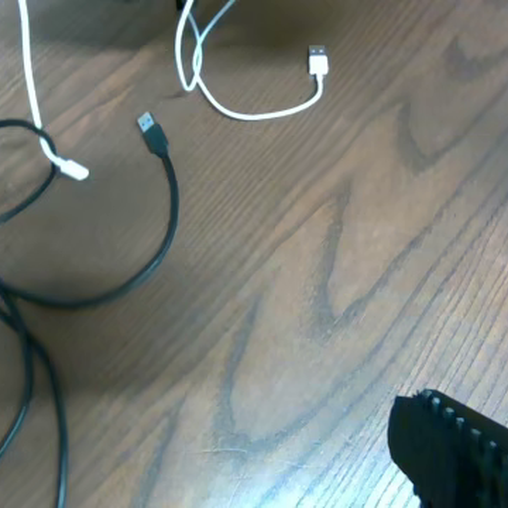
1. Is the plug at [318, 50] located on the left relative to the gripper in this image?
no
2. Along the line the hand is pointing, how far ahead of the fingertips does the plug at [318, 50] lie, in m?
0.332 metres
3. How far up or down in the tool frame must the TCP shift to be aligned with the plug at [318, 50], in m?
0.059 metres up
